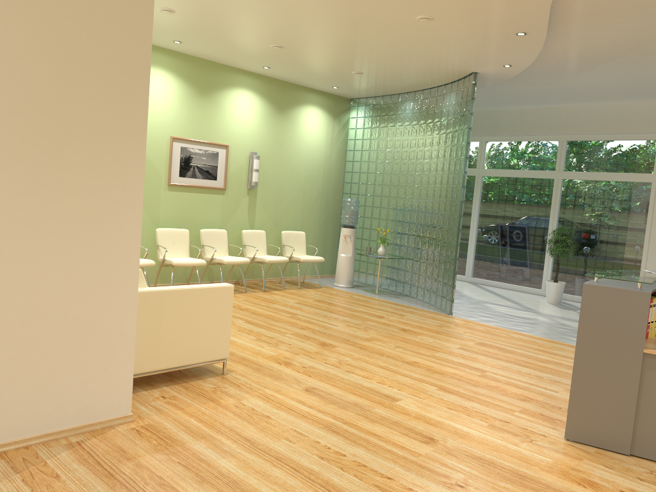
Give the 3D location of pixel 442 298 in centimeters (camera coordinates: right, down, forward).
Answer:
(167, 77, 827)

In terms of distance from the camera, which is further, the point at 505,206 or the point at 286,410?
the point at 505,206

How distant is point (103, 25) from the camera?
3.16 m

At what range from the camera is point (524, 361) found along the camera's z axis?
19.1 ft

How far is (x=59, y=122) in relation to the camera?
3.06 meters

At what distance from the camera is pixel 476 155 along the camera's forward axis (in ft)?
38.4

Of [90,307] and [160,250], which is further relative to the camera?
[160,250]

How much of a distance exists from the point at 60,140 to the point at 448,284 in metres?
6.04

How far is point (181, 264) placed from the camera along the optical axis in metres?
7.52

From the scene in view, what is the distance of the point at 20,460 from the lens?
2973 millimetres

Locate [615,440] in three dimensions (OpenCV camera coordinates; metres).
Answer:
(1.88, 1.27, 3.71)

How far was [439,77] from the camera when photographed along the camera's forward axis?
26.8ft

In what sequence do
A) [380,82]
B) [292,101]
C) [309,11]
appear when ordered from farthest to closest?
[292,101] → [380,82] → [309,11]

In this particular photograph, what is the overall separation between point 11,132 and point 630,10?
539cm

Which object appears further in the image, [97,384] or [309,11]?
[309,11]

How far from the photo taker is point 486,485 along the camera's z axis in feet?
10.2

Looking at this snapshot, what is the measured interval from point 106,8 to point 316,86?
666 centimetres

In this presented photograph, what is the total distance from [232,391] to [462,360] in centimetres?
250

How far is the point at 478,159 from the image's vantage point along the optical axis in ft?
38.2

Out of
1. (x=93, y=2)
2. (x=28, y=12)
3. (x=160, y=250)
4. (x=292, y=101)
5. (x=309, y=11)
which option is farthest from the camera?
(x=292, y=101)

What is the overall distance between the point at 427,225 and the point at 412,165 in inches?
43.5

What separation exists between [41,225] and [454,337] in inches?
190

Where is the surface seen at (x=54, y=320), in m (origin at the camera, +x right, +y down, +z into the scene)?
(-1.52, 0.42, 3.17)
